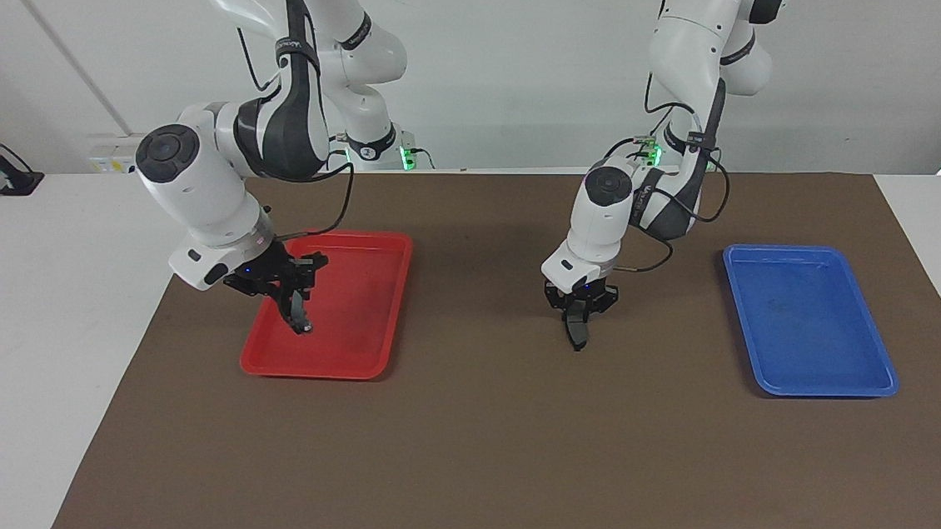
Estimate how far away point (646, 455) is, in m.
0.859
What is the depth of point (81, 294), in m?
1.017
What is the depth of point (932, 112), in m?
1.921
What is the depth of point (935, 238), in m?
1.157
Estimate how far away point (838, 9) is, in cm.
159.2
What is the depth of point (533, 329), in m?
0.996
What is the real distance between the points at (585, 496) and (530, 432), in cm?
13.5
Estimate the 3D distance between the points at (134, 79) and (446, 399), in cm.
162.5
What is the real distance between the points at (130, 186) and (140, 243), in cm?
19.7
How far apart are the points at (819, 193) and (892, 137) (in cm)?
112.9
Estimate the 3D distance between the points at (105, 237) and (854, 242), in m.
1.643
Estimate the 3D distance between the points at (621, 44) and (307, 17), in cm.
118.5
